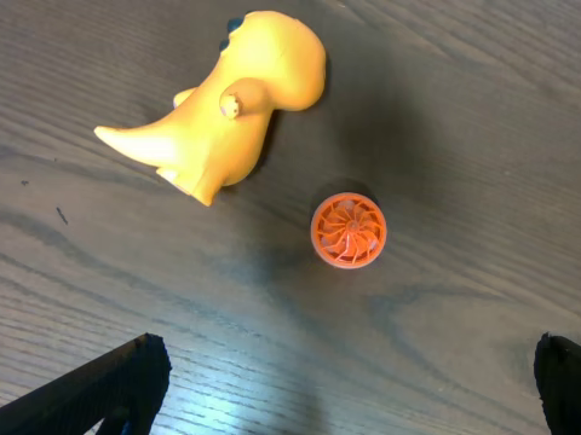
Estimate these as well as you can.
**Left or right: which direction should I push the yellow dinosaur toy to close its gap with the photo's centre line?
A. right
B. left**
A

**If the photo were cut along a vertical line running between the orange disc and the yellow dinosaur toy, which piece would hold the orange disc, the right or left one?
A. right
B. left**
A

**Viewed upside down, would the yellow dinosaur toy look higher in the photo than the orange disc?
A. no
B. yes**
A

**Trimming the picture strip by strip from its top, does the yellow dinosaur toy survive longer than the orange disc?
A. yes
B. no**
B

